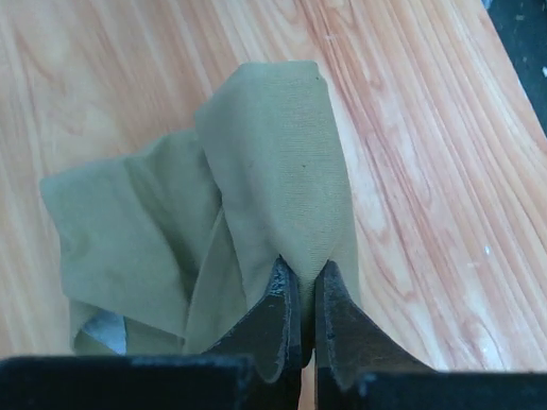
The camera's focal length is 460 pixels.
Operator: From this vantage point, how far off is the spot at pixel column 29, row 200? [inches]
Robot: 7.7 inches
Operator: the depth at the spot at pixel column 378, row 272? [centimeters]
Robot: 17.3 centimeters
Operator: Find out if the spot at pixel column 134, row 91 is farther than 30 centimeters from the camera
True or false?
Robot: False
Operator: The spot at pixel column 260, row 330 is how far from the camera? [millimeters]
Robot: 89 millimeters
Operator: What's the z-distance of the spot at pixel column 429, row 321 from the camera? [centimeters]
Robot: 16.8 centimeters
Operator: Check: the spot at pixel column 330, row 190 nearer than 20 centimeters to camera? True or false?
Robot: True
